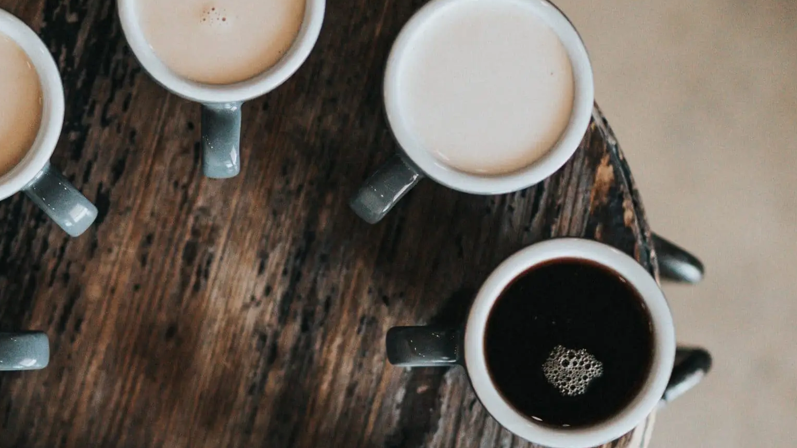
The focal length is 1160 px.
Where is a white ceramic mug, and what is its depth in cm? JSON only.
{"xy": [476, 355], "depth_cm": 45.5}
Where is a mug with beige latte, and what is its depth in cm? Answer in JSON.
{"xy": [222, 8], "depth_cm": 48.6}
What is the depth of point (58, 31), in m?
0.52
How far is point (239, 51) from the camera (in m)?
0.49
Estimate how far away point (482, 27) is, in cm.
48.4
